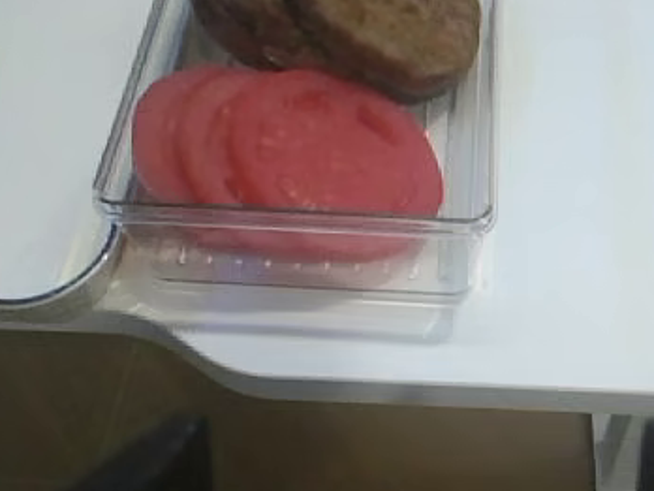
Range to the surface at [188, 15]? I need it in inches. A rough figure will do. Roughly 15 inches.
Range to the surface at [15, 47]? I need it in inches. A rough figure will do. Roughly 17 inches.
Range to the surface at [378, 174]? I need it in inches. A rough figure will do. Roughly 14 inches.
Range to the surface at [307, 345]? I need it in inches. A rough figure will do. Roughly 13 inches.
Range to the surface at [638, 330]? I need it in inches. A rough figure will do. Roughly 13 inches.
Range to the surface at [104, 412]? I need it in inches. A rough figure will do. Roughly 50 inches.
